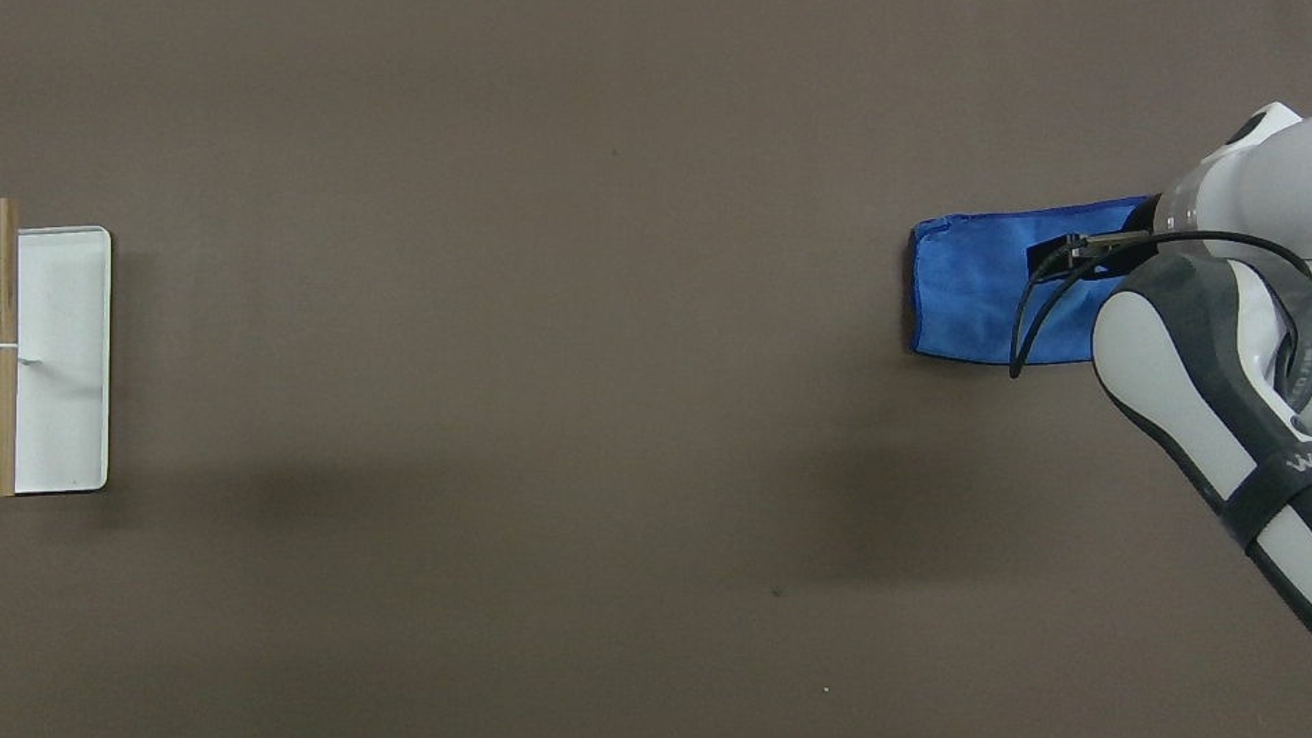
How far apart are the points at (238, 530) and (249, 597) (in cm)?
6.0
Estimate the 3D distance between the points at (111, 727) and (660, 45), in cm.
78.5
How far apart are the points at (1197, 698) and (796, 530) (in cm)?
37.6
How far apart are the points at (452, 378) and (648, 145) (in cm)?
28.3
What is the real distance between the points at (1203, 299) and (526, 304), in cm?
53.4
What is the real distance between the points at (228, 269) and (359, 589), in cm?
31.6
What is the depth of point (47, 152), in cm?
88.0
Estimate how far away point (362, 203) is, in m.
0.877
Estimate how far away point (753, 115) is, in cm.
88.1
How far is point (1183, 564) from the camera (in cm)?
83.9
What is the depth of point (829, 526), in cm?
84.2
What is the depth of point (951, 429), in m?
0.848
